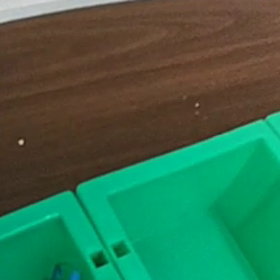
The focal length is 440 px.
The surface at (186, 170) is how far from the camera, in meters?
0.219 m
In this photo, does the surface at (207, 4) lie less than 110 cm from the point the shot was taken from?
yes
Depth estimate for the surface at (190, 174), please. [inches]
8.9 in
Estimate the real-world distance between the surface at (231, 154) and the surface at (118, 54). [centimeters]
17.4 cm
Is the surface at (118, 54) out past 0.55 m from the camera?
no
